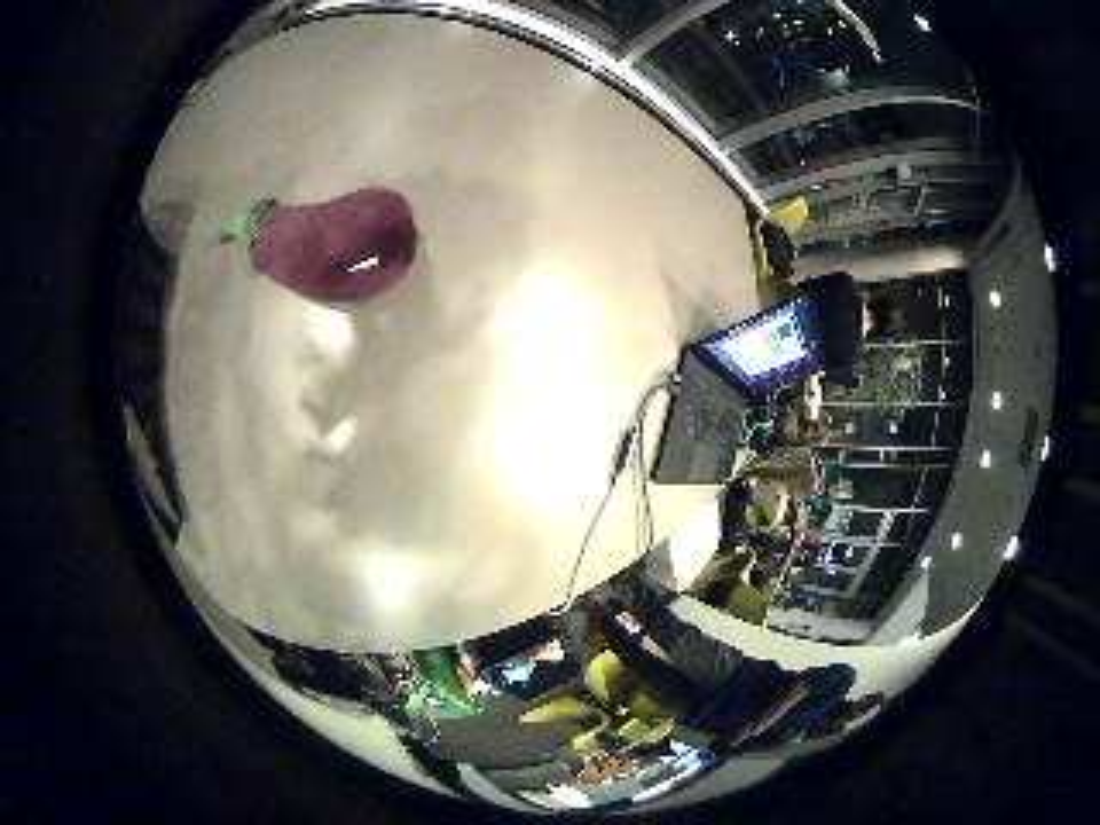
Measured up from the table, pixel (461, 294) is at zero centimetres.
